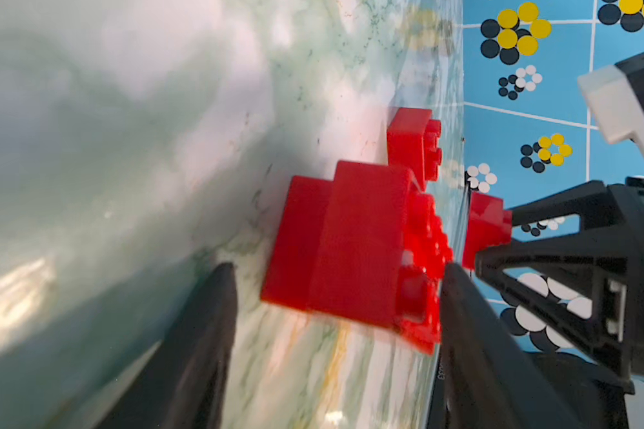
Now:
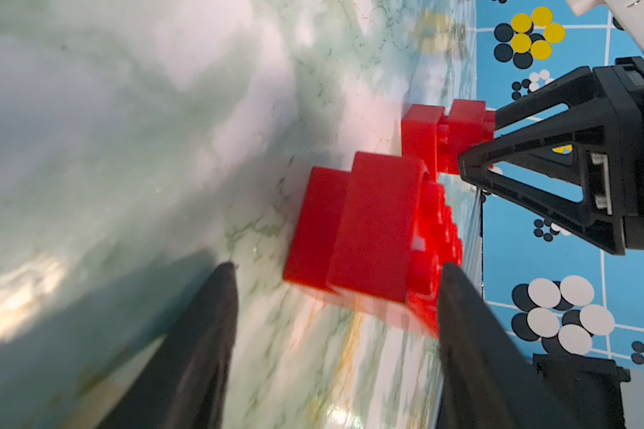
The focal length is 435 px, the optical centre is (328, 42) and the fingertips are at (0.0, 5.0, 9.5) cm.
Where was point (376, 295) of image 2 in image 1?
[362, 319]
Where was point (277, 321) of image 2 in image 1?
[254, 346]
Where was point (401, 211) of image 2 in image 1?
[388, 226]
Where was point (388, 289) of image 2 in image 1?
[375, 313]
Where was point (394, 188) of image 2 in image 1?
[380, 199]
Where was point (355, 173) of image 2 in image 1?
[338, 184]
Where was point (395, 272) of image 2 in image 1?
[383, 293]
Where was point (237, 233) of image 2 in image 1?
[207, 255]
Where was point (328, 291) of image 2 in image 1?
[310, 312]
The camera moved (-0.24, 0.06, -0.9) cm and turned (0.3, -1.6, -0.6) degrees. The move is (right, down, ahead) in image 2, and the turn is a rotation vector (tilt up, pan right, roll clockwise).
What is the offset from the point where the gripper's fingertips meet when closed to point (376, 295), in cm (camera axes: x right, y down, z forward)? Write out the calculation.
Match in image 1: (362, 319)
Lens distortion: small
Without the rotation = (362, 319) rotated by (-0.3, 1.6, 0.6) degrees = (371, 323)
Disparity in y = 323 - 295 = 28 px
Pixels from centre = 323 - 42 = 281 px
Depth = (focal length × move down - pixels from centre × move ahead) / disparity = (435 × 0.06 - 281 × (-0.9)) / 28 = (26.1 - (-252.9)) / 28 = 279 / 28 = 10.0 cm
Right of the camera ≈ 1.1 cm
Down from the camera ≈ 5.4 cm
From the fingertips = (right, down, depth) - fingertips = (1.1, 5.4, 10.0) - (0.0, 5.0, 9.5) = (1.1, 0.4, 0.5) cm
Between the fingers? yes
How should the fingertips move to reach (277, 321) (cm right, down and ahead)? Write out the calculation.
Match in image 1: (254, 346)
Lens distortion: small
Without the rotation = (254, 346) rotated by (-0.3, 1.6, 0.6) degrees = (263, 347)
Disparity in y = 347 - 321 = 26 px
Pixels from centre = 347 - 42 = 305 px
Depth = (focal length × move down - pixels from centre × move ahead) / disparity = (435 × 0.06 - 305 × (-0.9)) / 26 = (26.1 - (-274.5)) / 26 = 300.6 / 26 = 11.6 cm
Right of the camera ≈ -1.4 cm
Down from the camera ≈ 7.0 cm
From the fingertips = (right, down, depth) - fingertips = (-1.4, 7.0, 11.6) - (0.0, 5.0, 9.5) = (-1.4, 2.0, 2.1) cm
Between the fingers? no
